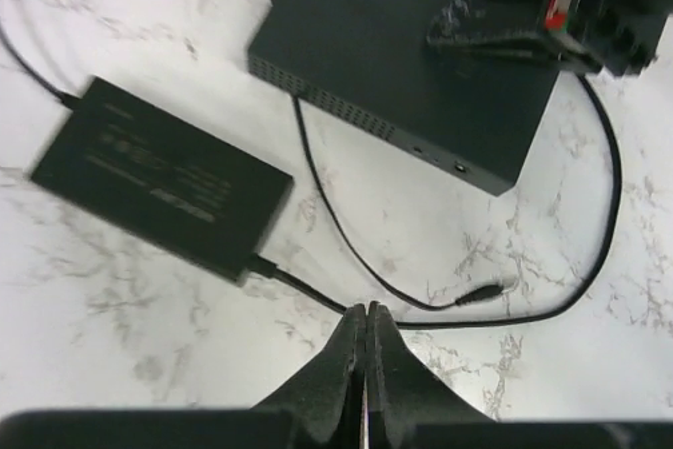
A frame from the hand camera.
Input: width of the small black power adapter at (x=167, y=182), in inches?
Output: The small black power adapter at (x=167, y=182): about 2.2 inches.
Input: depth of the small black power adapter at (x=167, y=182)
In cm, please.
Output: It's roughly 23.9 centimeters from the lens.
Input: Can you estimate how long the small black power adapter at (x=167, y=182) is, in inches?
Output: Somewhere around 4.1 inches.
